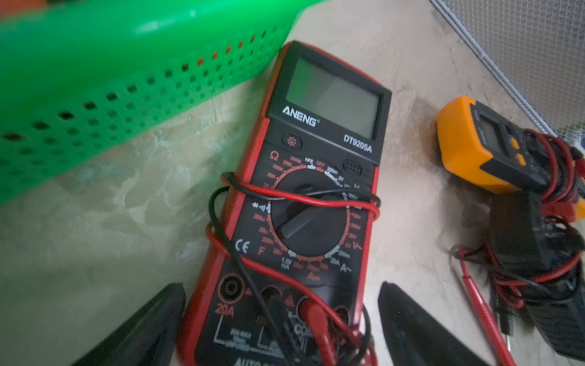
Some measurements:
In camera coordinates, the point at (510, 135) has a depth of 180 mm.
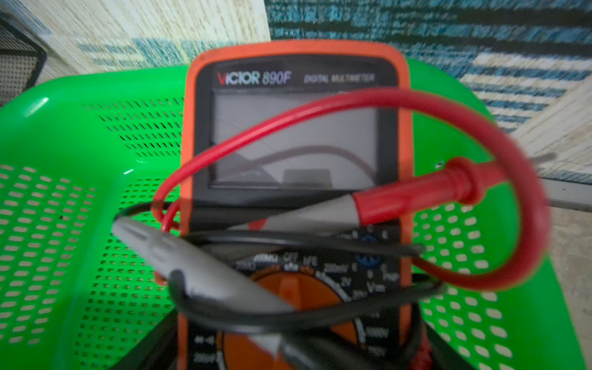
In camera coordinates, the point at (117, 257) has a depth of 212 mm.
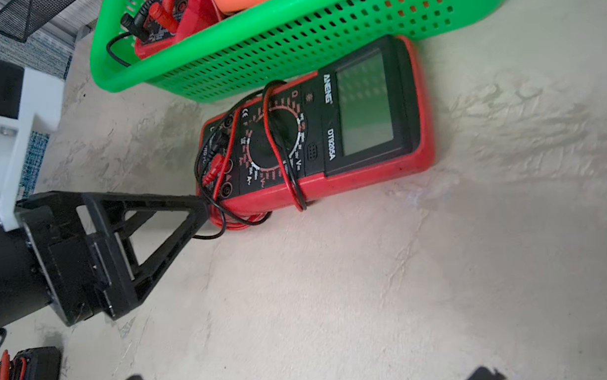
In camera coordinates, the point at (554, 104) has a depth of 187 mm.
